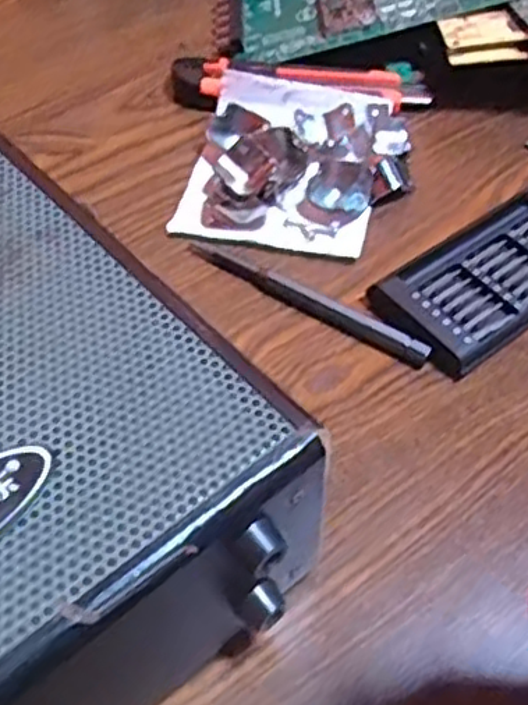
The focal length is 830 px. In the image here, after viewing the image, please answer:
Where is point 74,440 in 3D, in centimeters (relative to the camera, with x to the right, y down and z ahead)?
(-5.8, 2.7, 25.6)

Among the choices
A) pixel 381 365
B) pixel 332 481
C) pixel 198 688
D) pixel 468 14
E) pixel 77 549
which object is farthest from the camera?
pixel 468 14

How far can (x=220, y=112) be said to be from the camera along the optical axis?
48.0 cm

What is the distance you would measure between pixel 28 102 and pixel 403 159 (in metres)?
0.235

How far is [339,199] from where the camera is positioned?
1.486 ft

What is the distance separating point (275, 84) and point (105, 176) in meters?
0.113

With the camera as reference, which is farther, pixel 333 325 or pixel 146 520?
pixel 333 325

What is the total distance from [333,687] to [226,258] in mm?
213

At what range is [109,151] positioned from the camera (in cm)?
48.6

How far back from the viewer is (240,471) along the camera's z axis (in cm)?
24.8

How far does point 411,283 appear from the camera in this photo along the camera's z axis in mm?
406

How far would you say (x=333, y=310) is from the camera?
1.306 feet

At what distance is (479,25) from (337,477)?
29.5cm

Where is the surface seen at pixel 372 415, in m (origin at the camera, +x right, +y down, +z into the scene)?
(0.050, 0.029, 0.381)

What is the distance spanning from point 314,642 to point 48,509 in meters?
0.127

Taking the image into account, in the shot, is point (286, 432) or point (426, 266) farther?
point (426, 266)

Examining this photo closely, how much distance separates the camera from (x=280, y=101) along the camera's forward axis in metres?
0.487

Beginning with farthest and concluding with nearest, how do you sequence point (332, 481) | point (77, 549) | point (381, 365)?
point (381, 365) → point (332, 481) → point (77, 549)

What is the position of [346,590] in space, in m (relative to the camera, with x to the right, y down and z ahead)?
(0.032, 0.093, 0.326)

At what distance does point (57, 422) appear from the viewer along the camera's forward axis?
0.261m

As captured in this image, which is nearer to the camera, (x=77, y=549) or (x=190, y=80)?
(x=77, y=549)

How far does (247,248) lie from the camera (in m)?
0.431

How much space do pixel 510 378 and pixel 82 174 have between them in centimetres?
26.0
